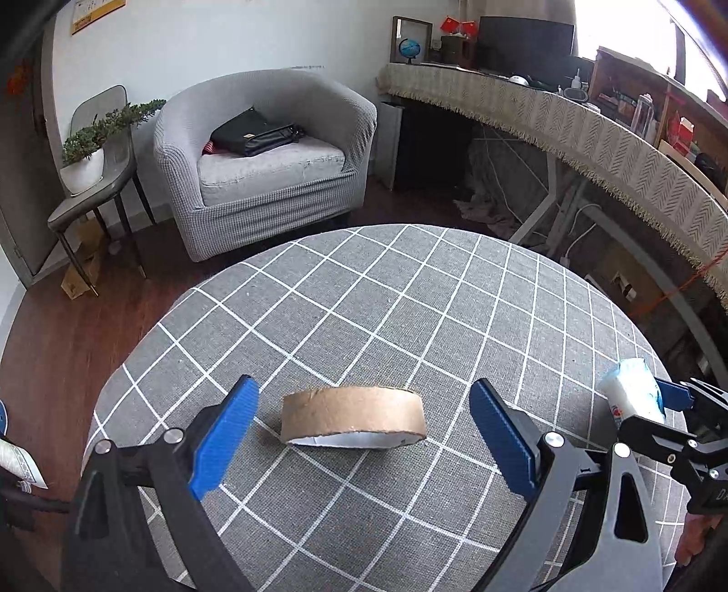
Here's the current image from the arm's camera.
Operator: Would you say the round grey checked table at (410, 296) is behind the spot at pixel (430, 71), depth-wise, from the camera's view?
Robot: No
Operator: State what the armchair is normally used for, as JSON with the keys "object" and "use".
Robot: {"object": "armchair", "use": "sitting and relaxing"}
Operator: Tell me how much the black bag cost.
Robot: Can't tell from the photo.
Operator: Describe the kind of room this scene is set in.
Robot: It is an indoor lived-in room with a dark wooden floor and pale walls.
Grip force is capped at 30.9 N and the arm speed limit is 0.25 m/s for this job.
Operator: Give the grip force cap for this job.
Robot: 30.9 N
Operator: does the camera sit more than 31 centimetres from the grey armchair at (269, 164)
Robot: Yes
